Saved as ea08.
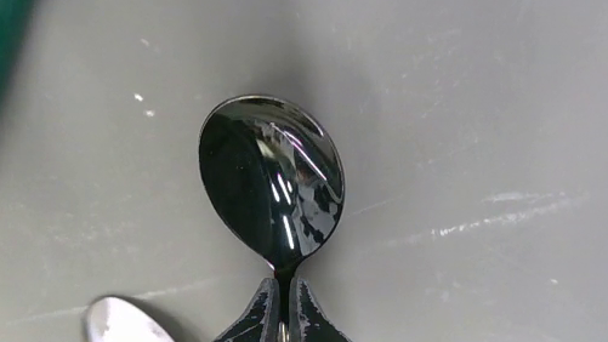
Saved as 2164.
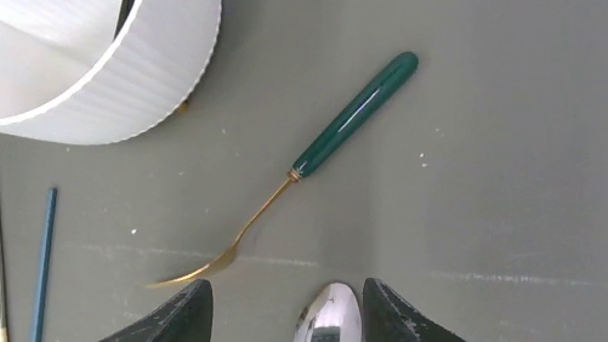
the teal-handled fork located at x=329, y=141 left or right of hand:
Right
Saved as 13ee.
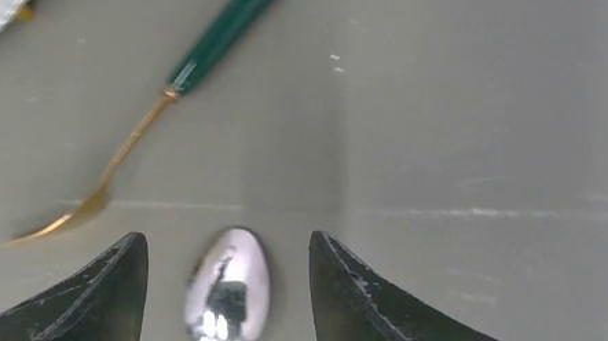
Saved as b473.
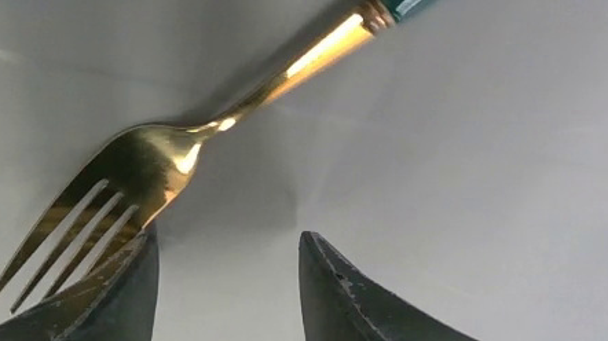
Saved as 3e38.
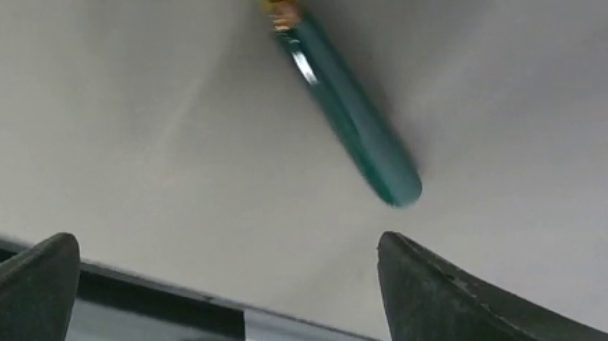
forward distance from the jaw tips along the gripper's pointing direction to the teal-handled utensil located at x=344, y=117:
3 centimetres
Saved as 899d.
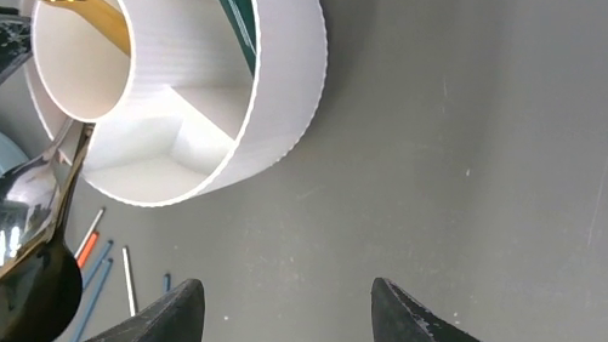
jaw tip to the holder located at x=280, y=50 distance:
11 centimetres
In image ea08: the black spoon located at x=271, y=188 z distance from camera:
12 centimetres
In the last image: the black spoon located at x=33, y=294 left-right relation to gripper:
Left
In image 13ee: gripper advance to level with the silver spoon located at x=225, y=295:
2 centimetres
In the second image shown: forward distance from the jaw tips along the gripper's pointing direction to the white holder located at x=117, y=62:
8 centimetres
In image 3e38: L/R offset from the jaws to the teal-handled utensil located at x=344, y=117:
Right: 3 centimetres
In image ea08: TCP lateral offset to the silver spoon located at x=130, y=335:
Left: 5 centimetres
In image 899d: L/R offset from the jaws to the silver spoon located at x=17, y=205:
Left: 13 centimetres
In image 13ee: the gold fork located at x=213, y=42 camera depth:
21 centimetres
